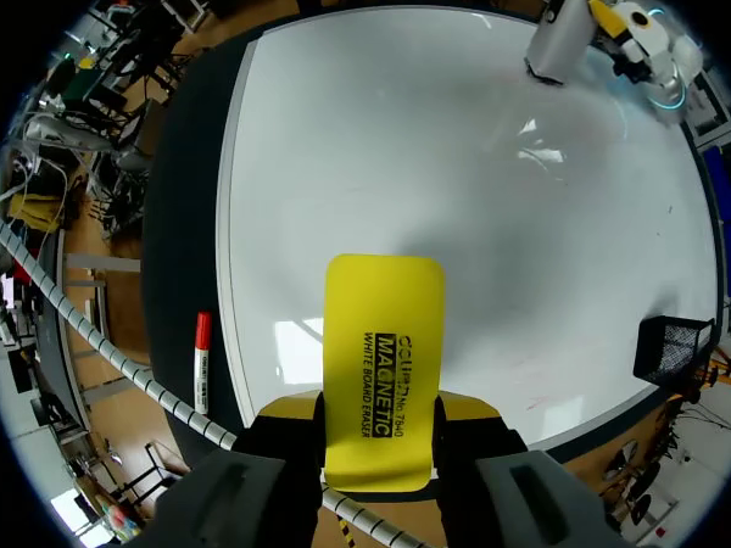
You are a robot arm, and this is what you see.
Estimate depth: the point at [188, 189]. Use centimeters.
about 23 cm
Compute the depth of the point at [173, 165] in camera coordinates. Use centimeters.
about 24 cm
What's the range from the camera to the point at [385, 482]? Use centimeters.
about 8 cm
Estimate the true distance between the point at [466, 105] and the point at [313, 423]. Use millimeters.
about 272 mm
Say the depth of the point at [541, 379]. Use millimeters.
about 178 mm
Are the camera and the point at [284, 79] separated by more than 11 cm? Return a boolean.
true
